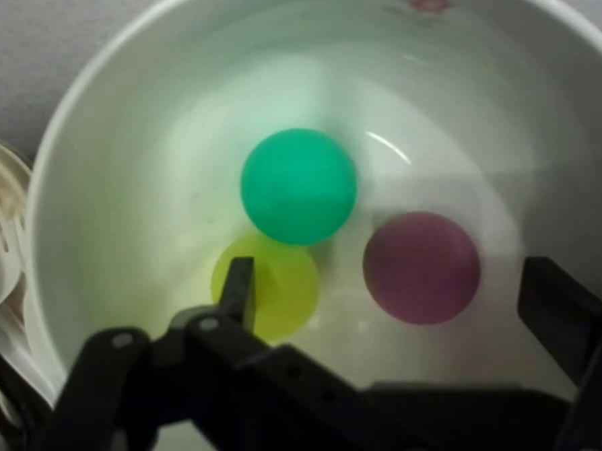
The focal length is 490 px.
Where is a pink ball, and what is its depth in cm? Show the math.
Location: (422, 268)
Edges: (364, 278), (480, 258)
Size in the image = sqrt((480 - 364)^2 + (278 - 258)^2) = 118 px
Real size ≈ 4.4 cm
Distance = focal length * real size / size in the image = 490 * 4.4 / 118 = 18.3 cm
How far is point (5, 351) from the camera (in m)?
0.236
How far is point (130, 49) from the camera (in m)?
0.126
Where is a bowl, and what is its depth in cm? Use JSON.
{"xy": [597, 128], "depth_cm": 12.3}
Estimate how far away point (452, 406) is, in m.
0.091
